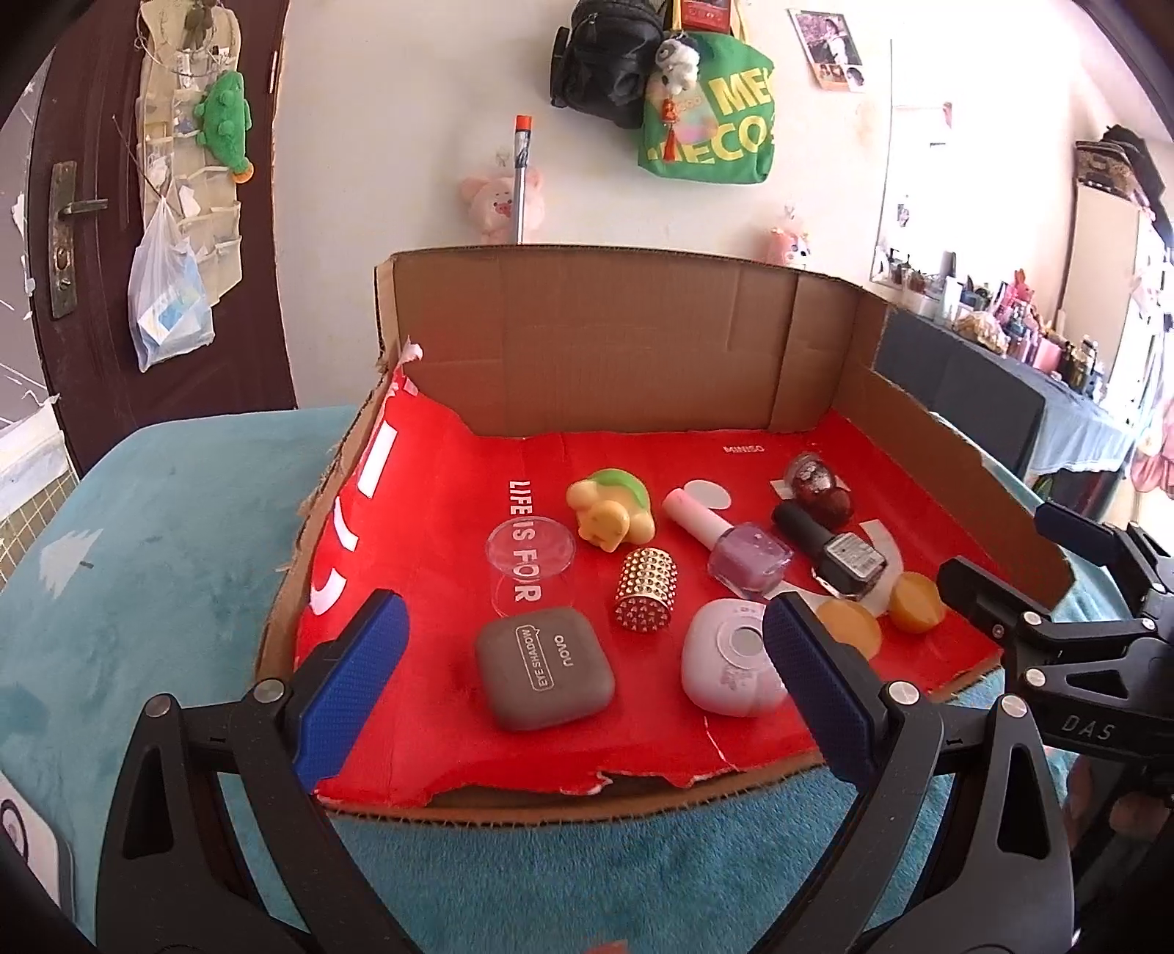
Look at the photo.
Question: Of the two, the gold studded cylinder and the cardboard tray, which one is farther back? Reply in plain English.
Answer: The cardboard tray, it's more distant.

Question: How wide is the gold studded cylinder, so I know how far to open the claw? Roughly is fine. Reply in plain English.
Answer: 1 inch, roughly.

